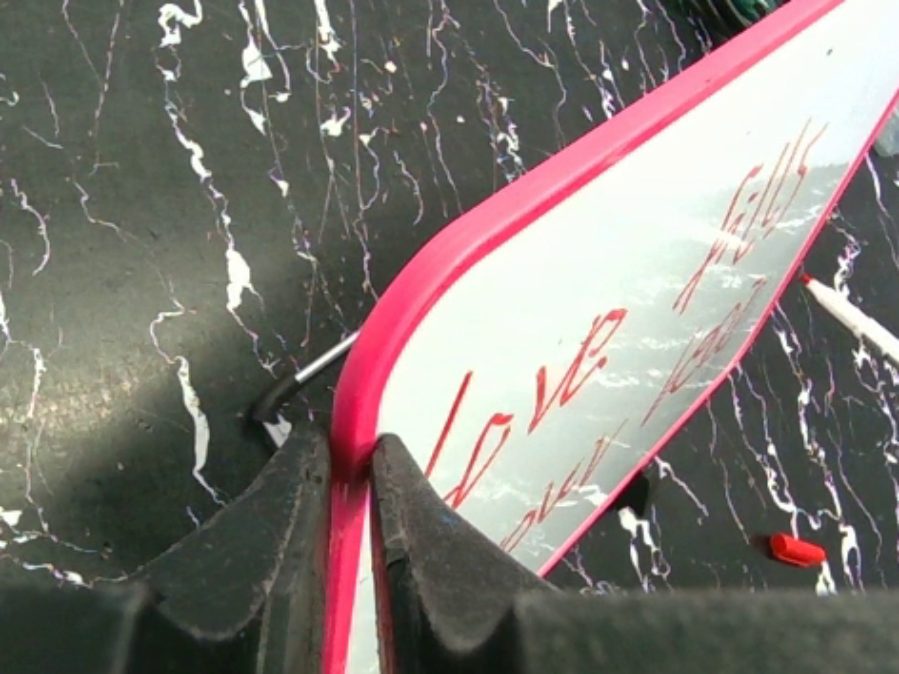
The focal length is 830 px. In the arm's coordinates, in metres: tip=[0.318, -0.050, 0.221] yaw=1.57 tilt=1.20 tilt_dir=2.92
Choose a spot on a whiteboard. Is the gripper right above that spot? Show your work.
Whiteboard: at (568, 317)
Spot straight below the gripper: (93, 506)
Error right in the image ~ 0.058 m
Error up in the image ~ 0.032 m
Image right, in the arm's axes = (cos(yaw), sin(yaw)) = (cos(1.57), sin(1.57)) = (0.001, 1.000)
Image up, in the arm's axes = (-sin(yaw), cos(yaw)) = (-1.000, 0.001)
Move = error right * image right + error up * image up = 0.058 * (0.001, 1.000) + 0.032 * (-1.000, 0.001) = (-0.032, 0.058) m
New position = tip + move = (0.318, -0.050) + (-0.032, 0.058) = (0.286, 0.008) m
Length of the move = sqrt((-0.032)**2 + 0.058**2) = 0.066 m
Lined up (within 0.02 m)? 0.066 >= 0.02, so no
